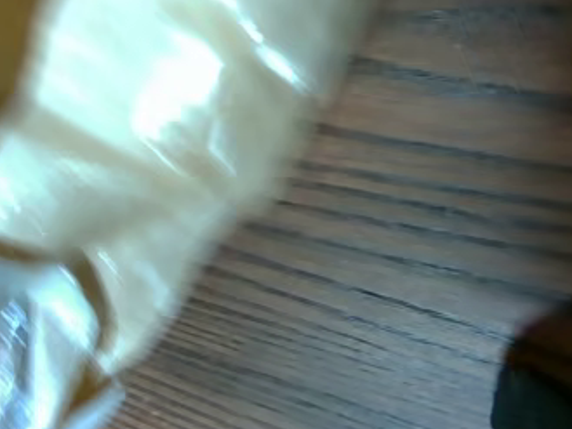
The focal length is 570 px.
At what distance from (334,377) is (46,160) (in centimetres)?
7.1

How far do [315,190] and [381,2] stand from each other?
34 millimetres

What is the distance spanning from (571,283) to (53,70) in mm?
89

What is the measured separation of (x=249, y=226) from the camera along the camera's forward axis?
11.2 centimetres

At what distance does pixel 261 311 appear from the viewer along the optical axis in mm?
119

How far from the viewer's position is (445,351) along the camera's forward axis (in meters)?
0.106

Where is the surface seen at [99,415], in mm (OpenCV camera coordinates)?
(-51, 55, 154)

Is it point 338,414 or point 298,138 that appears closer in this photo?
point 298,138

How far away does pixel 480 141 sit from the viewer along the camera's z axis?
0.090 metres

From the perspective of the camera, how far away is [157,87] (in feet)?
0.296

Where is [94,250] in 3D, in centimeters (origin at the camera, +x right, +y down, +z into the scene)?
(-4.1, 0.8, 11.7)

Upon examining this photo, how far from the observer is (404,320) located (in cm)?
10.7

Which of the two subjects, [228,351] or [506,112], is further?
[228,351]

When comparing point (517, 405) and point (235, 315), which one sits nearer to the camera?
point (517, 405)

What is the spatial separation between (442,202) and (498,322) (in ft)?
0.075

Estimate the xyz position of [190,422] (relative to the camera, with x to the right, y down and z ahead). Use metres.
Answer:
(-0.024, 0.052, 0.142)

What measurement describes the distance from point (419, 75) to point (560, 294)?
0.041 metres

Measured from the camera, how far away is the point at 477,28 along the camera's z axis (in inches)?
3.30

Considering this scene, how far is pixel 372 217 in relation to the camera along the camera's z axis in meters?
0.102

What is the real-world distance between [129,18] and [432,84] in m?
0.048

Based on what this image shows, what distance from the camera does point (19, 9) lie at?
8.5 cm
